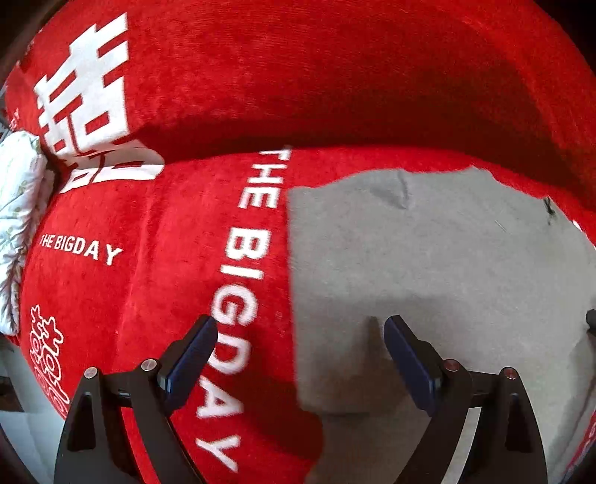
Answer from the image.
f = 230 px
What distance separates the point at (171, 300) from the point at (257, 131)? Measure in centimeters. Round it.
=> 18 cm
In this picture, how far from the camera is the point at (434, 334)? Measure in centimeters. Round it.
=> 14 cm
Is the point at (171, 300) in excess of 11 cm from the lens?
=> Yes
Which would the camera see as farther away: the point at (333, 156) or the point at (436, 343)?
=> The point at (333, 156)
